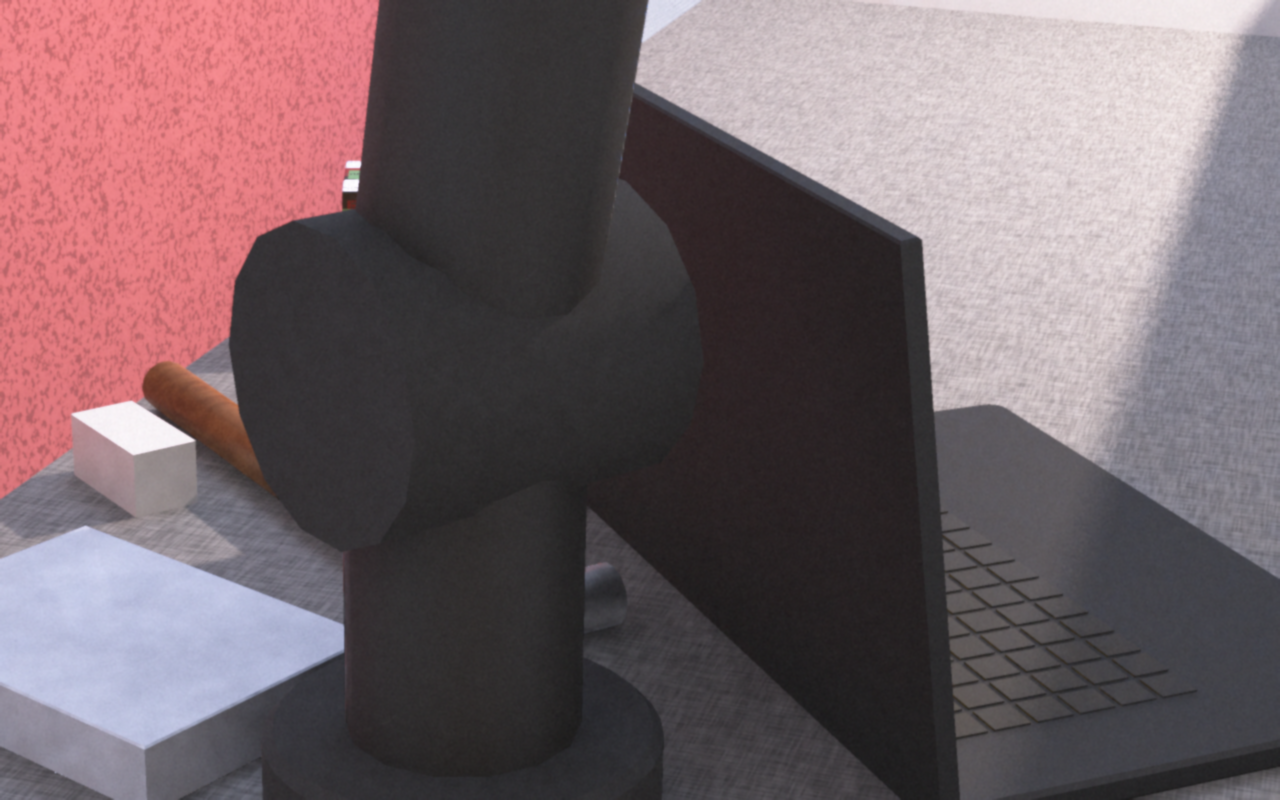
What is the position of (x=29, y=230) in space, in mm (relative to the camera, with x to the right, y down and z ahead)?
(-445, -123, 1832)

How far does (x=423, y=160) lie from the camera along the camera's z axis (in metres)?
0.770

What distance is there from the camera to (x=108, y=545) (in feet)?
3.427

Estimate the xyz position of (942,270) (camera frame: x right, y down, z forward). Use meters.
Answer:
(0.184, -0.079, 1.531)

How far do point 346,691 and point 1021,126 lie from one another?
1.110 metres

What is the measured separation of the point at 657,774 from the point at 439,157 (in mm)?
244

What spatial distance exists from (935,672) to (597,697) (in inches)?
5.01

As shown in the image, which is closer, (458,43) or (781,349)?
(458,43)

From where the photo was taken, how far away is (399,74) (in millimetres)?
767

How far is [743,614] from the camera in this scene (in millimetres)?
1015

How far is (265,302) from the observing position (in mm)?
823

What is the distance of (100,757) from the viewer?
90.0cm

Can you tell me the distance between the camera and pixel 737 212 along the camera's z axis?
0.914 metres

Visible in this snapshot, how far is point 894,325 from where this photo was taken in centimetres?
81.9

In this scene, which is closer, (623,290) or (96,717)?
(623,290)

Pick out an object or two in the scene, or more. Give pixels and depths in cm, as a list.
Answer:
- block (134, 458): 113.2 cm

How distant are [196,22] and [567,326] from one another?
4.350ft

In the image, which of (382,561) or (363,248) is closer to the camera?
(363,248)
